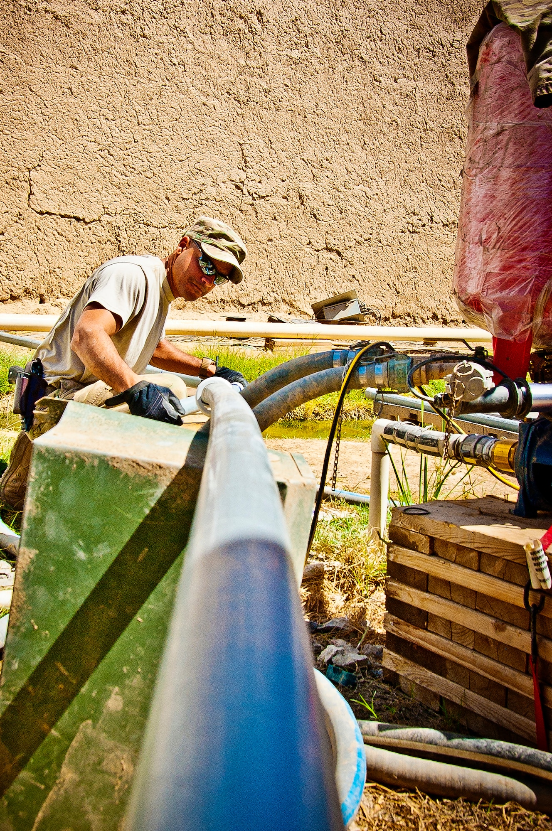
Width-wise, the black rubber hose seen at (301, 394) comes in at 0.08 metres.
The distance between the lens and the black rubber hose seen at (301, 394) is 2.25 metres.
The vector from the khaki trousers seen at (107, 392) to the black rubber hose seen at (301, 394) has a length of 1.03 metres.
Of the two, the khaki trousers seen at (107, 392) and the wooden block seen at (459, 695), the farther is the khaki trousers.
